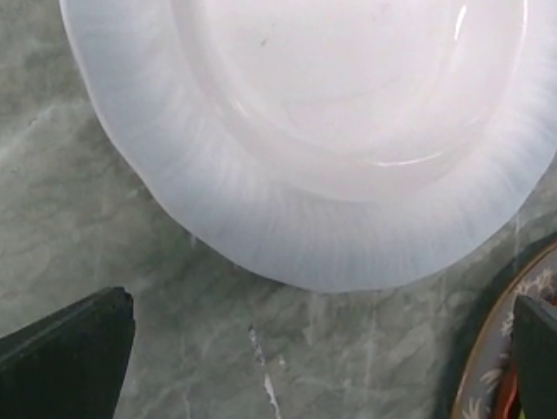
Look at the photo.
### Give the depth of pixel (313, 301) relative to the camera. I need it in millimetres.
275 mm or so.

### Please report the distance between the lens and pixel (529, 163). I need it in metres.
Somewhere near 0.26 m.

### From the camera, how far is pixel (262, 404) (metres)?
I'd estimate 0.27 m.

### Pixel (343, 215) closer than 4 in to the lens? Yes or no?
No.

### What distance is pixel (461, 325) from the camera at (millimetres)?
Around 300 mm.

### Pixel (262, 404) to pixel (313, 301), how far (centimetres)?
My estimate is 5 cm.

